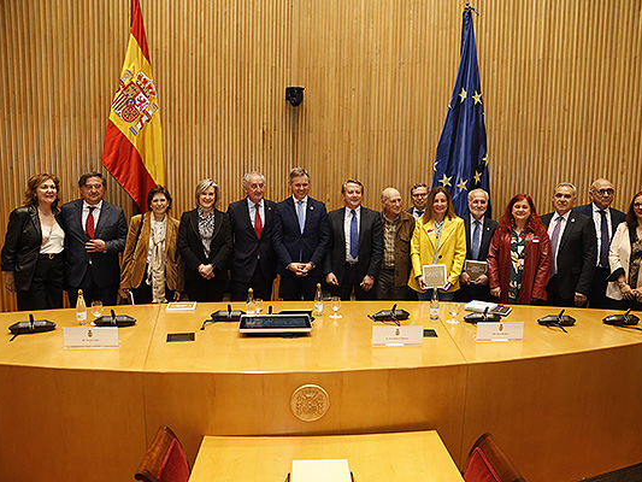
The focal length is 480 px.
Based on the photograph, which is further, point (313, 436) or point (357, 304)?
point (357, 304)

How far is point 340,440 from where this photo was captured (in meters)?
2.01

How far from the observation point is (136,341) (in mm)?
2464

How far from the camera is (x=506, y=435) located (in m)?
2.28

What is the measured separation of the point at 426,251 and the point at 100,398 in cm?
256

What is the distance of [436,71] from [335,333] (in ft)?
11.4

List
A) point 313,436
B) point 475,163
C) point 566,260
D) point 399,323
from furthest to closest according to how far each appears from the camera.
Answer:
1. point 475,163
2. point 566,260
3. point 399,323
4. point 313,436

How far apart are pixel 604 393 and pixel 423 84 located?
3568mm

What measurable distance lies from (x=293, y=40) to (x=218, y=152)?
1406mm

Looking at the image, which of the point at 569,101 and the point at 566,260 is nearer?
the point at 566,260

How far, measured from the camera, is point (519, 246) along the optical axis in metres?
3.72

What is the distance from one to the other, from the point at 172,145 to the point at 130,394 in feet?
11.4

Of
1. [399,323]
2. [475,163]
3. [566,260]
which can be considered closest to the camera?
[399,323]

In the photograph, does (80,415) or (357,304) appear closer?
(80,415)

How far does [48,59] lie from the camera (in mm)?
4745

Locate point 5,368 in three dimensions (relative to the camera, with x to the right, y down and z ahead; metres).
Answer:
(-1.37, 0.55, 2.14)

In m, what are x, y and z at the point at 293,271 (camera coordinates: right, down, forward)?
(-0.23, 0.25, 3.99)

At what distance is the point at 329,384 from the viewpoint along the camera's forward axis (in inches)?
81.5

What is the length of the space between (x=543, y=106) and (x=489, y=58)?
2.46 feet

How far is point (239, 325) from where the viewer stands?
8.91 ft

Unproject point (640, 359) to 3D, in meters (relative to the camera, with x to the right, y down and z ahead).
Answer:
(1.70, 0.63, 2.52)

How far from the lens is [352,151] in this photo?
17.0 feet

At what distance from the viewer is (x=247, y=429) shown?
206 cm
